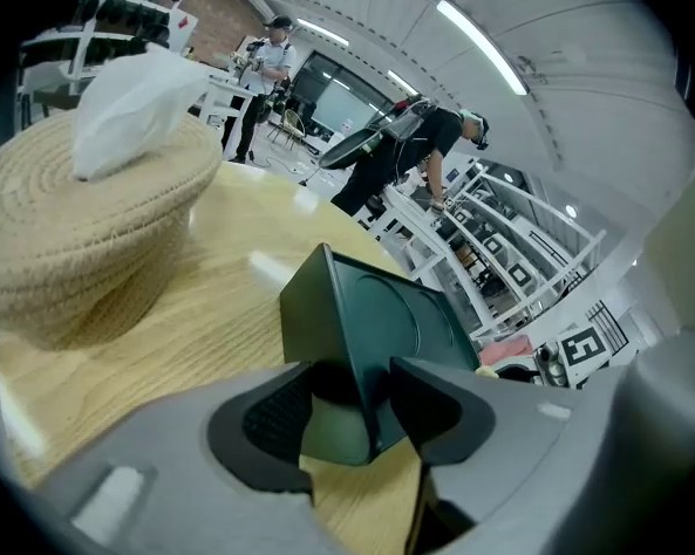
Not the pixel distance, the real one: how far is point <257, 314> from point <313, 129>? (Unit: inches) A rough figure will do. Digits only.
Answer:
243
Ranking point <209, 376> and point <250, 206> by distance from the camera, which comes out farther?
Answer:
point <250, 206>
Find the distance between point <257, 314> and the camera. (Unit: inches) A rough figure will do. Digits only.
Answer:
6
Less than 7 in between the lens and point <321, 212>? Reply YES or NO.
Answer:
NO
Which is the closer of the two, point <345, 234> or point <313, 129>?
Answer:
point <345, 234>
